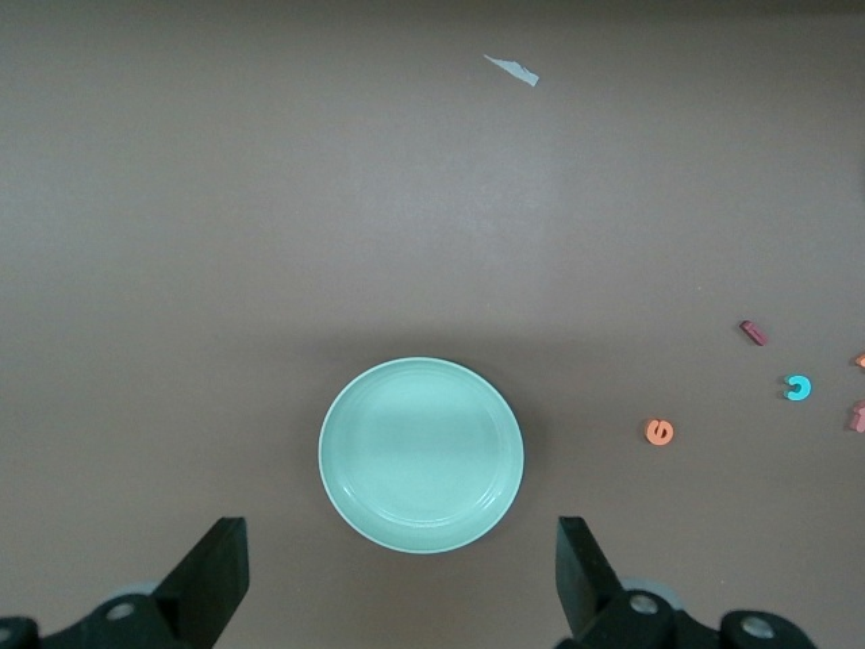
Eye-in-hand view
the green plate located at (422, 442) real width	19.5 cm
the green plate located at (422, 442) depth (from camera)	52.1 cm
